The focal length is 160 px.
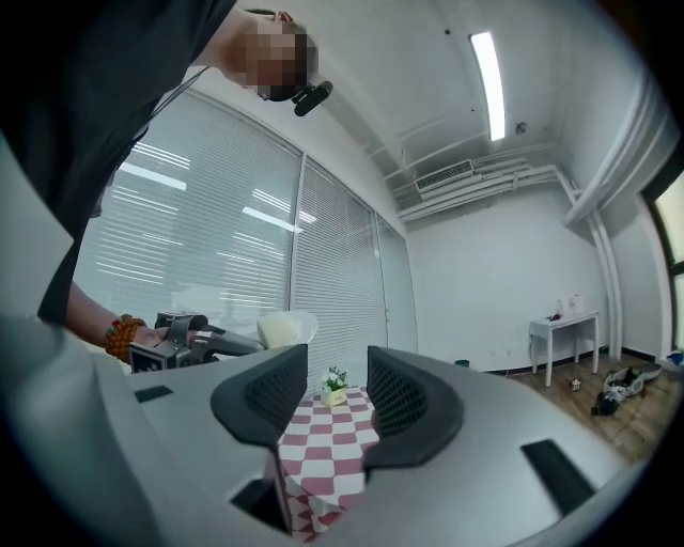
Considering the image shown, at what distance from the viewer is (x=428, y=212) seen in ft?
7.219

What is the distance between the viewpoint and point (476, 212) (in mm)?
1965

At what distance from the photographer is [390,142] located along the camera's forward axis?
1.804m

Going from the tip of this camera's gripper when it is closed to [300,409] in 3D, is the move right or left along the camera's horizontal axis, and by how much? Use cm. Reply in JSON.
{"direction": "left", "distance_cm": 17.1}

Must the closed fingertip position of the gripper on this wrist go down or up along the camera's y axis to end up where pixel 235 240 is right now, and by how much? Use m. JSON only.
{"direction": "up", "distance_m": 0.182}

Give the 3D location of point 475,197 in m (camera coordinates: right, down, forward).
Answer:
(1.864, -1.019, 1.755)

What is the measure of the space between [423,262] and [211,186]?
2.632m

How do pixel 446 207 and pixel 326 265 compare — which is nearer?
pixel 326 265

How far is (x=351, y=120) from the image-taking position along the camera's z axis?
5.226 feet

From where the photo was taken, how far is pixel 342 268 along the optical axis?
3.784 feet

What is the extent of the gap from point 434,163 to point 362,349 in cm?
273.9

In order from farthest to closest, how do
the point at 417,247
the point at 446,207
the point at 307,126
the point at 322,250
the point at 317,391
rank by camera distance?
the point at 417,247 → the point at 446,207 → the point at 307,126 → the point at 322,250 → the point at 317,391

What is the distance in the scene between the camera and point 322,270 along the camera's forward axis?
1001 millimetres

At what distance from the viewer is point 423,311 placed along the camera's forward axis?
224.6 centimetres

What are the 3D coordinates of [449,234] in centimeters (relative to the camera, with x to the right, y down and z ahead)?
(166.8, -54.8, 219.6)

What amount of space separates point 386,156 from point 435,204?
40.16 inches

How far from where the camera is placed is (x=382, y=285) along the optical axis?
157.0 cm

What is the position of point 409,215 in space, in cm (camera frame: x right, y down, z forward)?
(107.6, -86.3, 236.2)

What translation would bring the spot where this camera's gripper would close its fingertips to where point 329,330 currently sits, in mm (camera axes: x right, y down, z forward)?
(-67, 319, 836)

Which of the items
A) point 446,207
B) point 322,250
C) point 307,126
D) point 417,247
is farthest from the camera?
point 417,247

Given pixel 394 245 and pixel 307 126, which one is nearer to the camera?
pixel 307 126

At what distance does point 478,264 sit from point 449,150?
1708mm

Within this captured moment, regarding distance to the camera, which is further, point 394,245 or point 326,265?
point 394,245

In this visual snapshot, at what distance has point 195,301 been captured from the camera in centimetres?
47.2

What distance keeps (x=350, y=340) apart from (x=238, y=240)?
90.9 cm

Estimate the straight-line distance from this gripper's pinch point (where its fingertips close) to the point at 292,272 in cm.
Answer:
76.5

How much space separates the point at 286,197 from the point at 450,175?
208.3cm
